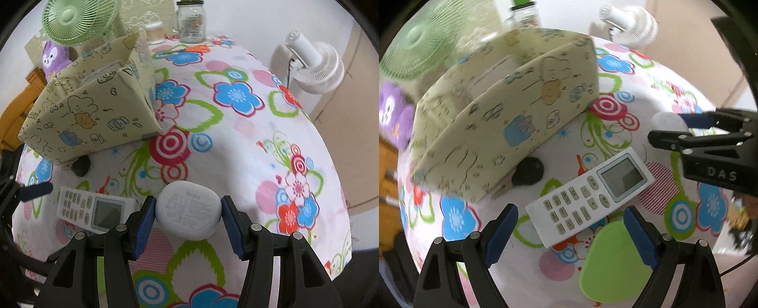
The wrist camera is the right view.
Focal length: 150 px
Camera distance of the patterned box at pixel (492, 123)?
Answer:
8.6 cm
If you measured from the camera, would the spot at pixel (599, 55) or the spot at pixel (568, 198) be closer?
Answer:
the spot at pixel (568, 198)
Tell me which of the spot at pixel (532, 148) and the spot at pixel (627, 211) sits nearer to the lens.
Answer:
the spot at pixel (627, 211)
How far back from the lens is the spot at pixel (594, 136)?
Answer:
16.8 cm
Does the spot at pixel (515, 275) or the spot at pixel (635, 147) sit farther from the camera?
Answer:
the spot at pixel (635, 147)
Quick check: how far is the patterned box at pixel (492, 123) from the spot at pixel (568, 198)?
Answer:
8.6 cm
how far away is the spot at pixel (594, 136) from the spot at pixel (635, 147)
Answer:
5.1 cm
